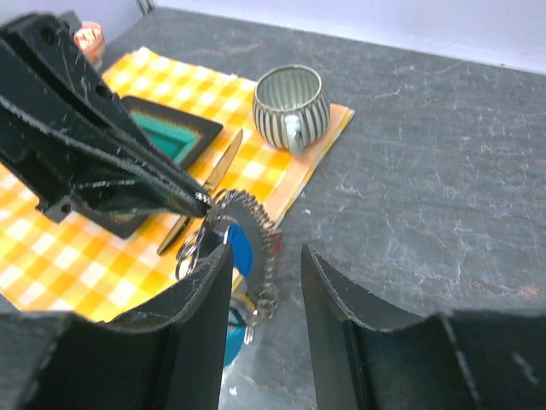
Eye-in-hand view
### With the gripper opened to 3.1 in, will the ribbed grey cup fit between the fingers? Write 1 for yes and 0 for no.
0

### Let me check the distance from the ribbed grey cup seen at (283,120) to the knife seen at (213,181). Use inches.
About 4.8 in

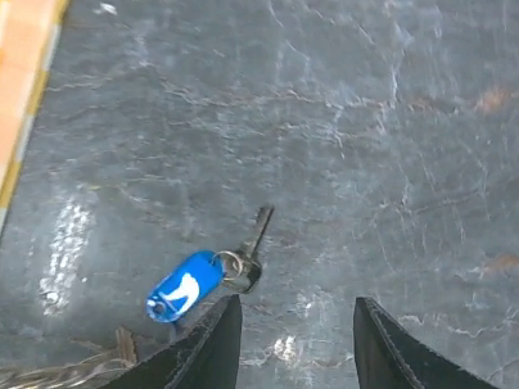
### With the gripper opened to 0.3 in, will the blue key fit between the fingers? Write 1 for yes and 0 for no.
0

